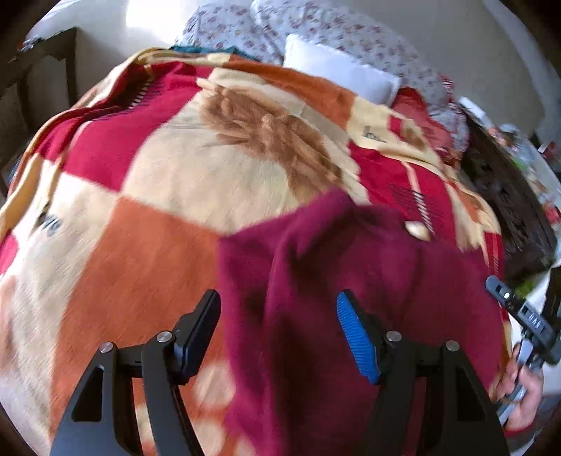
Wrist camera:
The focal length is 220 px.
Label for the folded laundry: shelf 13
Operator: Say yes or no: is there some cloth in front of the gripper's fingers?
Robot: Yes, there is.
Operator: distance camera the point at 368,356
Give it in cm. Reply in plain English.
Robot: Looks like 6.8 cm.
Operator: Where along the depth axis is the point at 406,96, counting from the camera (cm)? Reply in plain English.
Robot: Roughly 59.2 cm.
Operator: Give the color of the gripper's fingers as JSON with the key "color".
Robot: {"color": "black"}
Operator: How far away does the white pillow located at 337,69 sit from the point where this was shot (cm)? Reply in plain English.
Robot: 49.4 cm.
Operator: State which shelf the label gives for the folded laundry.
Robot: The label gives shelf 13 for the folded laundry.
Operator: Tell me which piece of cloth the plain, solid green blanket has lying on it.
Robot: The blanket isn't plain green but patterned in cream, orange and red, and a maroon garment lies on it.
